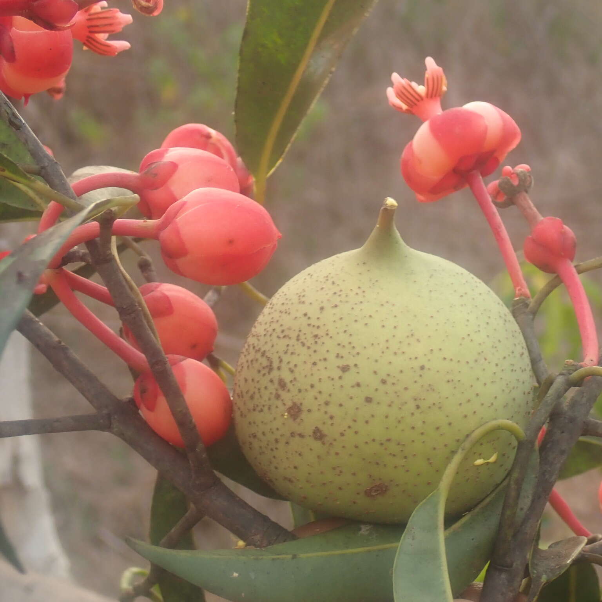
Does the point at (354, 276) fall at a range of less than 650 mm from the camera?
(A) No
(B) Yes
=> B
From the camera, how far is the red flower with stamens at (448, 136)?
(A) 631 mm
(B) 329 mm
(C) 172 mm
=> B
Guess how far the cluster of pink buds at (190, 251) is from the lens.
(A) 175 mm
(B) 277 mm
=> B
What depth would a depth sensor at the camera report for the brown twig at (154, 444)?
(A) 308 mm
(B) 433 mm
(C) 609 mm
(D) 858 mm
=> A
